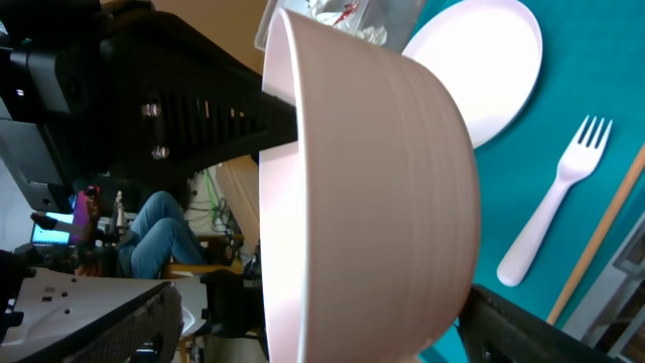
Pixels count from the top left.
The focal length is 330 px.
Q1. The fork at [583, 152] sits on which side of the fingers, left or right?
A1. right

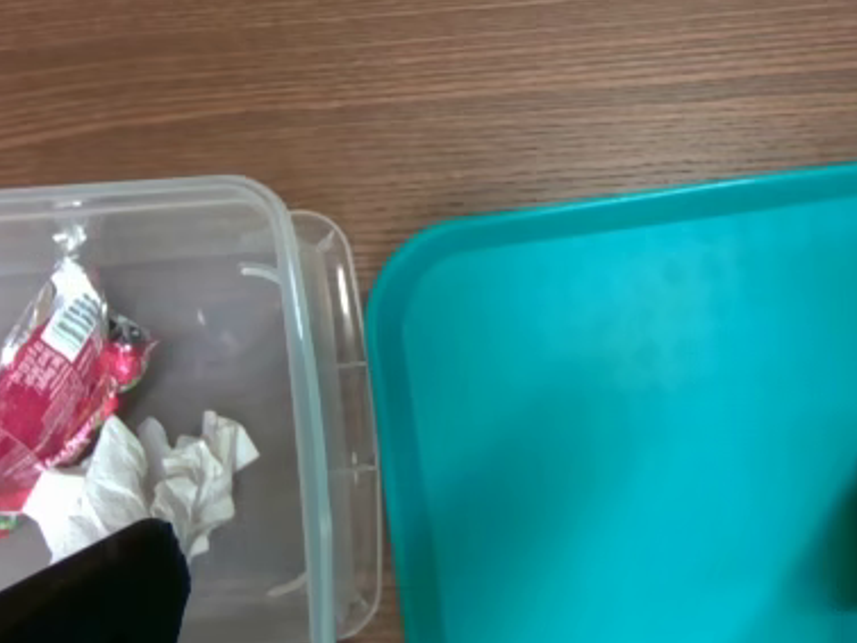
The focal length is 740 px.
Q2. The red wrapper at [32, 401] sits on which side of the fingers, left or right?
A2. left

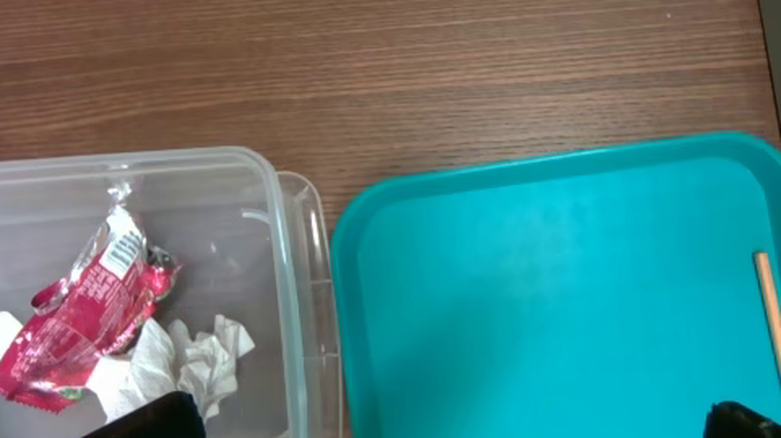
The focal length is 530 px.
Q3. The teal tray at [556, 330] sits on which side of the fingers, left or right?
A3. right

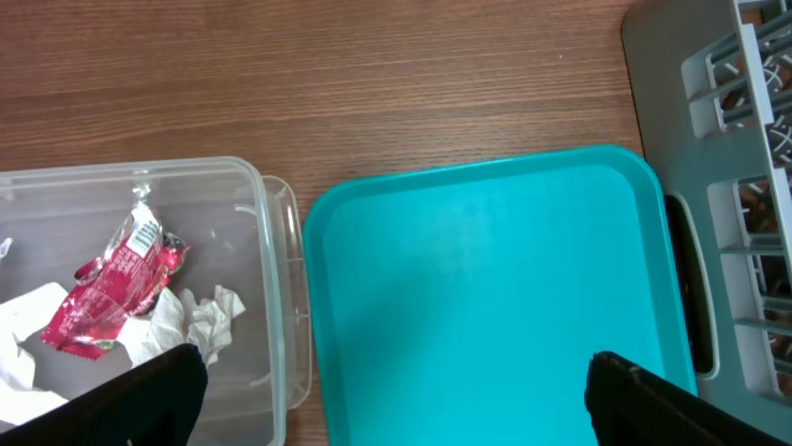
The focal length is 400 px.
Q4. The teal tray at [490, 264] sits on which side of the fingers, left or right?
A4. right

